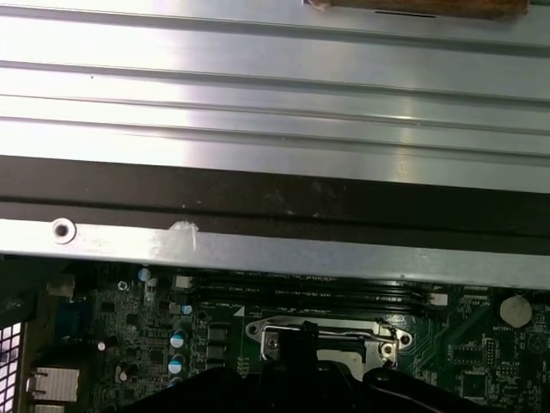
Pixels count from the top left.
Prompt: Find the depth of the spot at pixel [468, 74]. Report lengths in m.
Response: It's roughly 0.243 m from the lens.

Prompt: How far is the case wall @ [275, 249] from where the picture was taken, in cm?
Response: The camera is 6.4 cm from the case wall @ [275, 249].

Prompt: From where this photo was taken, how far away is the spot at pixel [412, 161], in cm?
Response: 24.6 cm or so.

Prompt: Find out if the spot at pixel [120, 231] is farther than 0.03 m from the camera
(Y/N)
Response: Y

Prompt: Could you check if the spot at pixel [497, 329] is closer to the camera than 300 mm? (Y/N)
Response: Y

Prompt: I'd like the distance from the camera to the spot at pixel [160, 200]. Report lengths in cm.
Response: The camera is 6.4 cm from the spot at pixel [160, 200].

